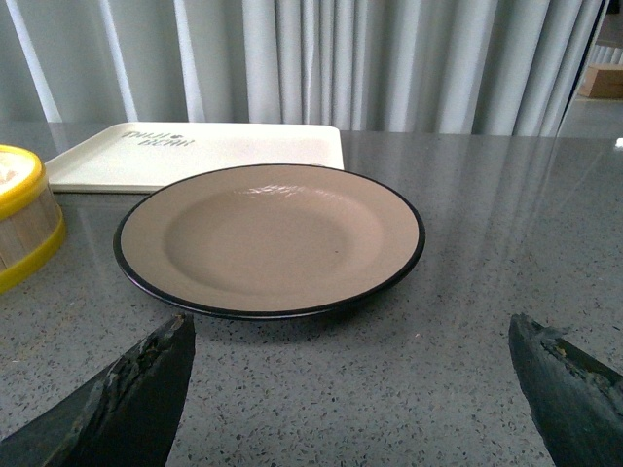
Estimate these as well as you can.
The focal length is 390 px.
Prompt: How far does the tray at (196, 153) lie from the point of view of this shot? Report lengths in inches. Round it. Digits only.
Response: 22

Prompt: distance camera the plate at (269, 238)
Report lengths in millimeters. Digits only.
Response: 327

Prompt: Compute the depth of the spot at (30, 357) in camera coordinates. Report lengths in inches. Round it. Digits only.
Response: 9

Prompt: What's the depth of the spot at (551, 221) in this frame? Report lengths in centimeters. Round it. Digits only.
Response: 40

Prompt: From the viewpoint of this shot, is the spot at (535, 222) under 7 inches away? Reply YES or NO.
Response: NO

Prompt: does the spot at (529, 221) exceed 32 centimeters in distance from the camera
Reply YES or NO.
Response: YES

